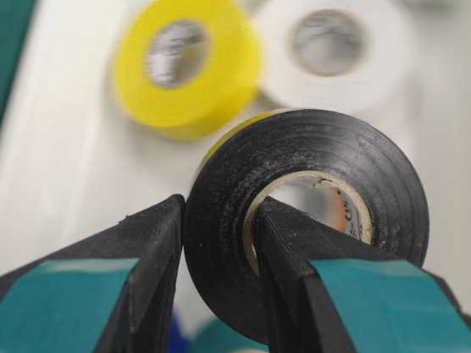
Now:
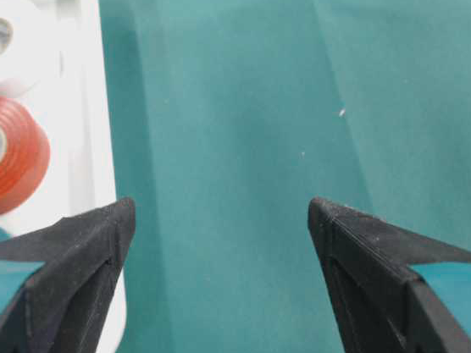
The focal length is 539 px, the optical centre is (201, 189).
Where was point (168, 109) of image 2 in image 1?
out of view
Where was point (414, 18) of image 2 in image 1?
out of view
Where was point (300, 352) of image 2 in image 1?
out of view
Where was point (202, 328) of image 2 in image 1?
out of view
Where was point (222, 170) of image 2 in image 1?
out of view
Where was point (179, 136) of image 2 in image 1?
out of view
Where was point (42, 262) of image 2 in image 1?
on the gripper
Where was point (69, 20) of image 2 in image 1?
[440, 39]
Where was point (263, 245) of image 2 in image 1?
out of view
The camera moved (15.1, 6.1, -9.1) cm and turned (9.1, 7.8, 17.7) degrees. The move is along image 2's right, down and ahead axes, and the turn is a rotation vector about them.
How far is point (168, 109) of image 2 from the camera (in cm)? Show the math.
Match in image 1: out of view, so can't triangulate
Depth ~ 33.6 cm
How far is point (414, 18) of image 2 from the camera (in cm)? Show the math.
Match in image 1: out of view, so can't triangulate
Depth ~ 33.4 cm
